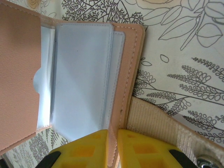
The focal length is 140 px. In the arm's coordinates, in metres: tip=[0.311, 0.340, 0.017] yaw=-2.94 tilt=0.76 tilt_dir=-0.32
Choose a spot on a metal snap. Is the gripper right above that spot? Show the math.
Metal snap: at (207, 162)
Going straight down, the gripper lands at: (114, 135)
Error right in the picture: about 0.052 m
Error up in the picture: about 0.002 m
Picture right, in the arm's axes = (cos(yaw), sin(yaw)) = (cos(-2.94), sin(-2.94)) = (-0.980, -0.200)
Picture up, in the arm's axes = (-sin(yaw), cos(yaw)) = (0.200, -0.980)
Move = error right * picture right + error up * picture up = 0.052 * (-0.980, -0.200) + 0.002 * (0.200, -0.980) = (-0.051, -0.012) m
Target = tip + move = (0.311, 0.340) + (-0.051, -0.012) = (0.260, 0.328) m
Distance to move = sqrt((-0.051)^2 + (-0.012)^2) = 0.052 m
Lined up (within 0.02 m)? 0.052 >= 0.02, so no
